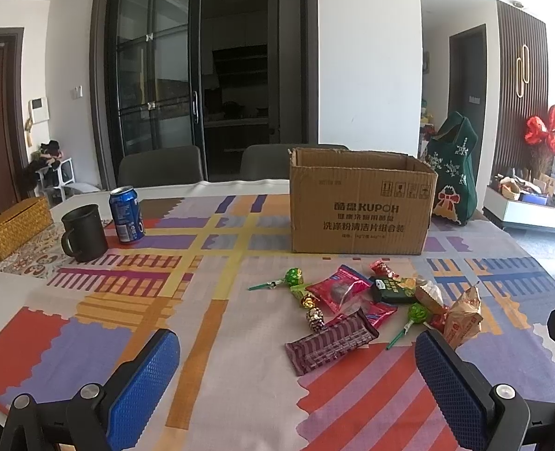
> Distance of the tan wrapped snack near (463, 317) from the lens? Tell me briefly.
Estimated at 240 millimeters.
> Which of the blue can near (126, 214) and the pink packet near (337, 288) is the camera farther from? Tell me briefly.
That's the blue can.
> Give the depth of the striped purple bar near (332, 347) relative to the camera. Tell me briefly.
269 millimeters, roughly.
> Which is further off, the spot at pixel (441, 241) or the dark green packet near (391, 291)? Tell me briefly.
the spot at pixel (441, 241)
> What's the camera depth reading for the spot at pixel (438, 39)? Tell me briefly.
The depth is 2875 millimeters.
